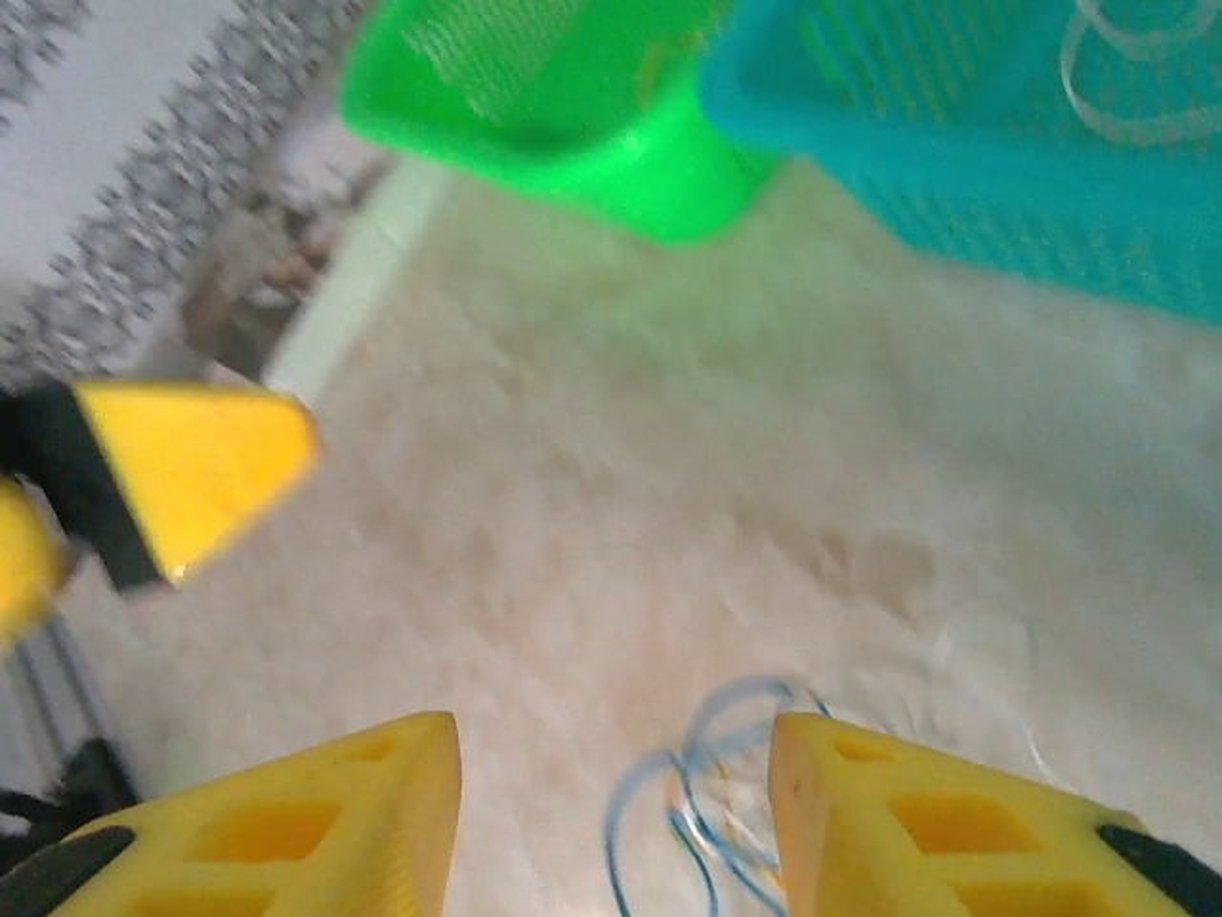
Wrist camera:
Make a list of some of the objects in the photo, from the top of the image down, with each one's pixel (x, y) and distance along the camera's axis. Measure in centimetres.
- green plastic basket: [583, 106]; 43.7 cm
- blue plastic basket: [953, 123]; 28.6 cm
- white cable: [1125, 125]; 26.0 cm
- blue cable: [699, 751]; 25.8 cm

